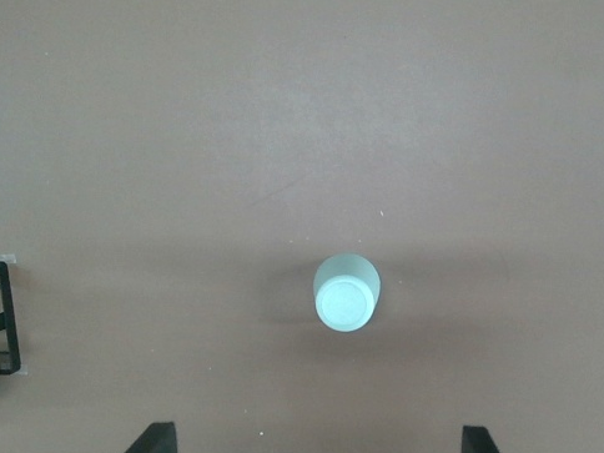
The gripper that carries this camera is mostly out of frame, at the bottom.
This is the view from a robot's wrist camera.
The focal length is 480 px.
<question>How much approach distance remains between the fingertips and the light blue cup at pixel (346, 278)? (Unit: centimetres)</question>
<answer>30.1 centimetres</answer>
<question>Please report the left/right offset of the light blue cup at pixel (346, 278) from the gripper. (Unit: centimetres)</question>
<answer>0.4 centimetres to the right</answer>
<question>Need the vertical delta between the gripper's pointing axis and the light blue cup at pixel (346, 278) in gripper coordinates. (Unit: centimetres)</question>
<answer>0.8 centimetres up</answer>
